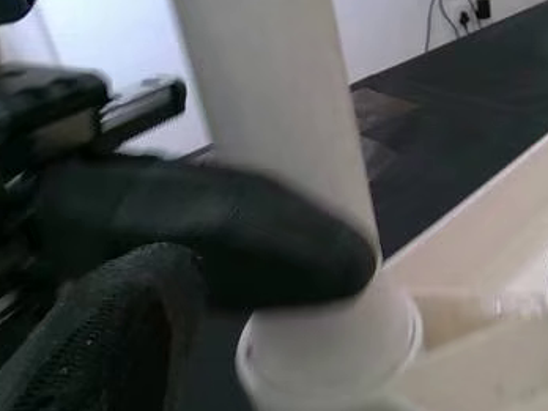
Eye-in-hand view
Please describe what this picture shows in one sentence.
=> The picture shows a blurry close-up of a black robotic gripper in front of a tall, pale cylindrical object, with a dark flat surface and a white wall behind it.
For this photo, is the corner socket at pixel x=325, y=358 or point x=433, y=151 closer to the camera?
=> It looks like the corner socket at pixel x=325, y=358 is nearer.
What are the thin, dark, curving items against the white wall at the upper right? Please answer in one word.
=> Cables
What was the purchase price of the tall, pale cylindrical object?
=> The price of the pale cylindrical object cannot be determined from the photo.
What is the depth value of point x=88, y=362?
=> Roughly 7.0 centimetres from the viewpoint.
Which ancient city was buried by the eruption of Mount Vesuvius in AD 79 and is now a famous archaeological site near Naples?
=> Pompeii
